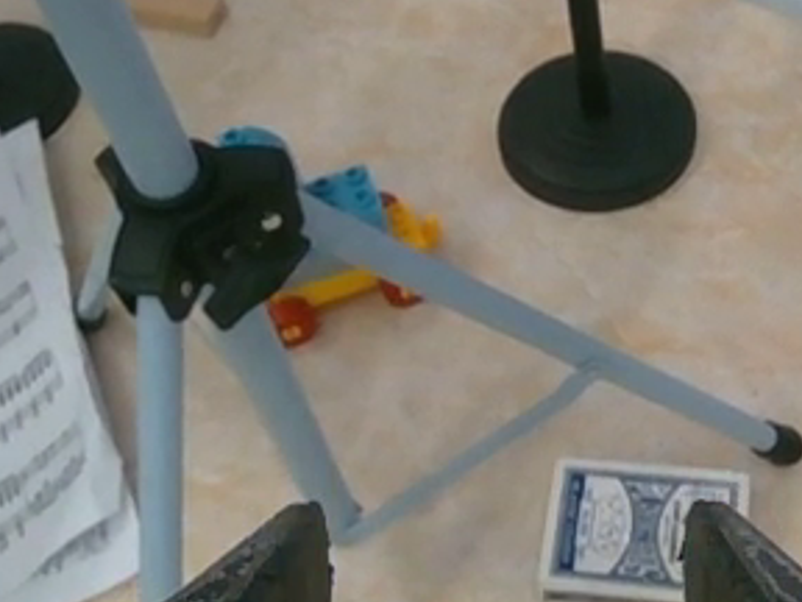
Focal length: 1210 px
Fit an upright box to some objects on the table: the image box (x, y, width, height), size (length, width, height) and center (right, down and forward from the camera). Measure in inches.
- black round stand: [498, 53, 198, 159], [4.2, 3.9, 0.7], [4.4, -3.7, 26.7] in

